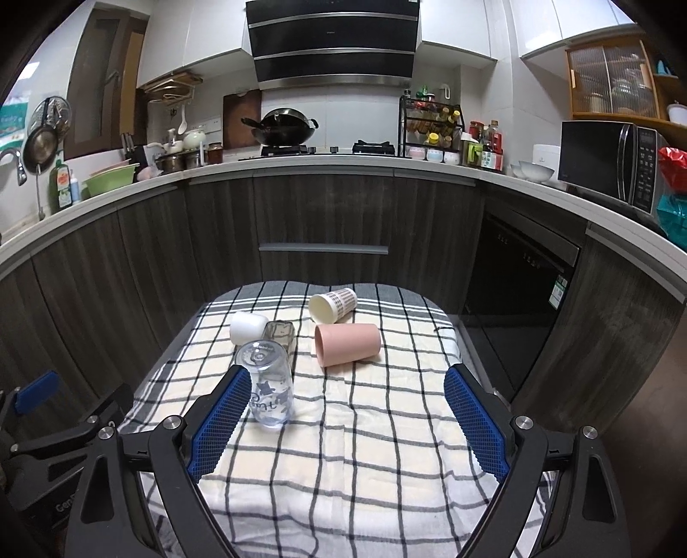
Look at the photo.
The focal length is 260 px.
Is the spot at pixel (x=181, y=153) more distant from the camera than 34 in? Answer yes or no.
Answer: Yes.
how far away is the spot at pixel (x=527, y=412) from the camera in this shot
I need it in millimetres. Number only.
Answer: 608
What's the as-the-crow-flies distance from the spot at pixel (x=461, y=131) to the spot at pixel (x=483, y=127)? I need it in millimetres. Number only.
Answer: 129
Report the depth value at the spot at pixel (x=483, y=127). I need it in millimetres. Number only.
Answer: 1075
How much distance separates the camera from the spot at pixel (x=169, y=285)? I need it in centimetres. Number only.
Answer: 101.5
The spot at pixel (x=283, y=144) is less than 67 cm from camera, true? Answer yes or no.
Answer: No.
